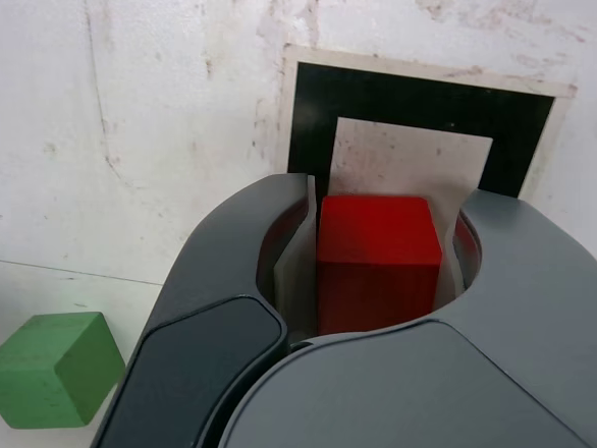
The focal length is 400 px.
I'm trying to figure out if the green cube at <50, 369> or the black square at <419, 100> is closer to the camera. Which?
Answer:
the black square
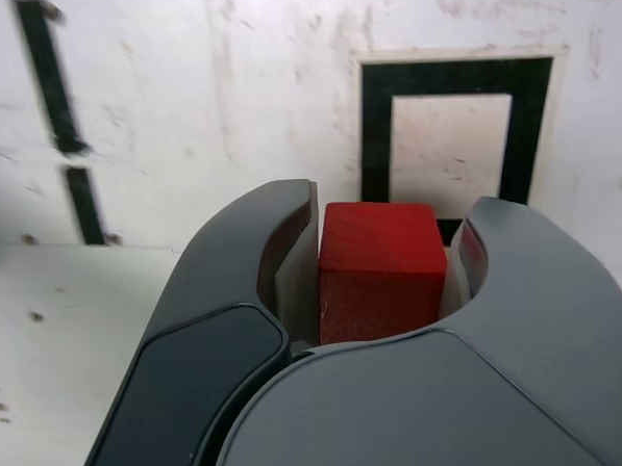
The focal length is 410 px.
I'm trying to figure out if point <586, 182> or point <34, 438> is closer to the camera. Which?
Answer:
point <586, 182>
